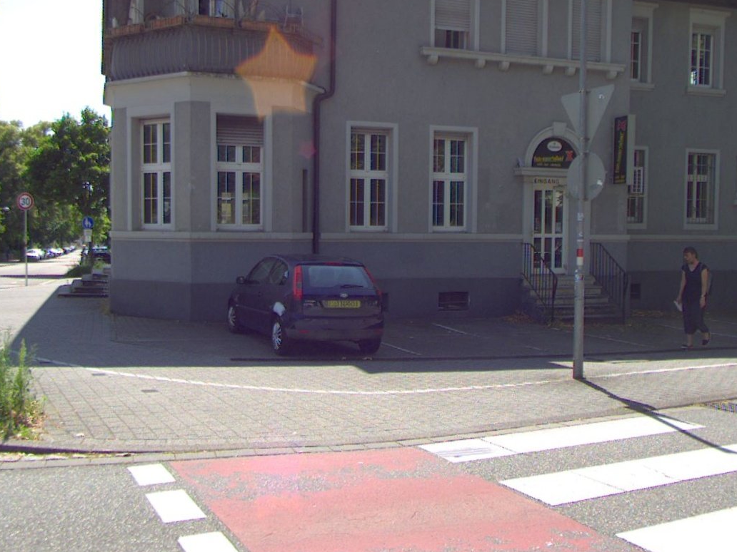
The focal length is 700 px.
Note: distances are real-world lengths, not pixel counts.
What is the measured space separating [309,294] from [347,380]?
7.22 ft

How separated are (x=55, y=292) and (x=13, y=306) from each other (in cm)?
387

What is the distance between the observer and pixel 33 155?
36906 mm

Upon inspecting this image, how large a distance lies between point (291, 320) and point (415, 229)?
644cm

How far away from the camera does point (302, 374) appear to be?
27.8 feet

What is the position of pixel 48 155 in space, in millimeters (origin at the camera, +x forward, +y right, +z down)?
(36726, -17411, -6283)

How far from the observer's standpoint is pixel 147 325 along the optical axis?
40.0ft

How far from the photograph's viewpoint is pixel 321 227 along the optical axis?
15084 millimetres

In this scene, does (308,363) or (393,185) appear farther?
(393,185)

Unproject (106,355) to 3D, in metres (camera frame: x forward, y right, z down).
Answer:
(8.88, -3.41, 1.00)

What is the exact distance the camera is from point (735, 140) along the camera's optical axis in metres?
21.4

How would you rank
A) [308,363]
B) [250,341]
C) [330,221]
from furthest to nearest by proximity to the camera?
[330,221] → [250,341] → [308,363]

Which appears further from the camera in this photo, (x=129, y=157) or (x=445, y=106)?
(x=445, y=106)

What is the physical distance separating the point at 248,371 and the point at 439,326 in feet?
20.6

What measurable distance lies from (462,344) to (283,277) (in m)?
3.35

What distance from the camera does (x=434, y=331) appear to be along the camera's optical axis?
13499 millimetres

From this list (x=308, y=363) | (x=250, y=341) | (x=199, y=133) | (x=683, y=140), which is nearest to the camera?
(x=308, y=363)

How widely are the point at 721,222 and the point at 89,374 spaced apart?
19.3 meters

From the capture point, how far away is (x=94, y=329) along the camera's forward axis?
11364 mm

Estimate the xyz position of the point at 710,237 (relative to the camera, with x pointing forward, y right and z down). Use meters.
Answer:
(21.25, 9.78, -1.09)

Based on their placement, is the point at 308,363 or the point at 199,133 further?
the point at 199,133

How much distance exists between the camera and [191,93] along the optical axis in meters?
13.2

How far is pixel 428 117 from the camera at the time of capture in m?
15.9
